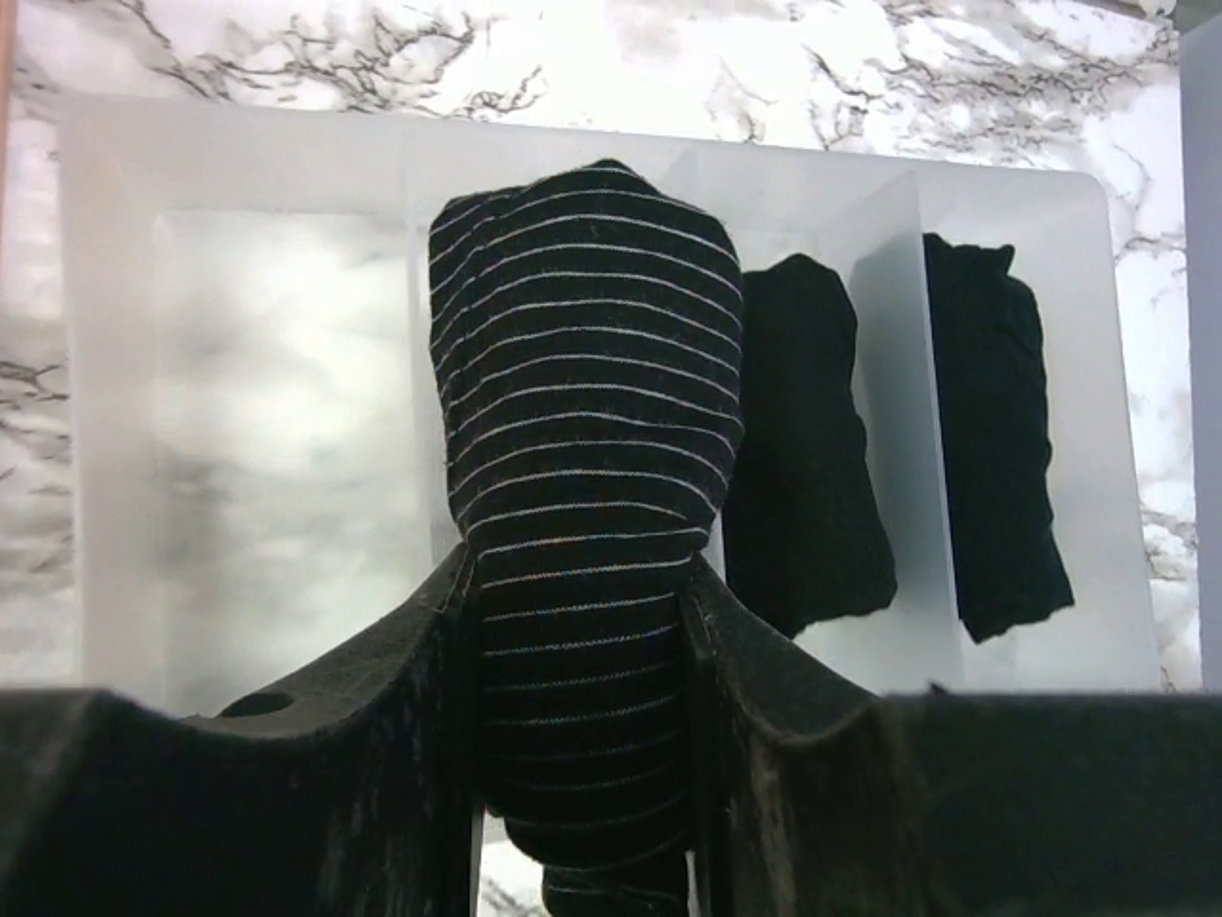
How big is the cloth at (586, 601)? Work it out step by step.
Physical size ≈ 11.4 cm
Edge pixels: (586, 167), (586, 881)
Size in the image = 881 - 167 = 714 px
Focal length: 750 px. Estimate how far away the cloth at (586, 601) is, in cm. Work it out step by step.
Distance from the camera = focal length * physical size / size in the image = 750 * 11.4 / 714 = 12.0 cm
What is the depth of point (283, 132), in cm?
20.6
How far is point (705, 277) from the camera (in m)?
0.130
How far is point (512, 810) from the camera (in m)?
0.113
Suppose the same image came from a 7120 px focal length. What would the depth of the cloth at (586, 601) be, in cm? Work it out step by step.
Distance from the camera = focal length * physical size / size in the image = 7120 * 11.4 / 714 = 113.7 cm
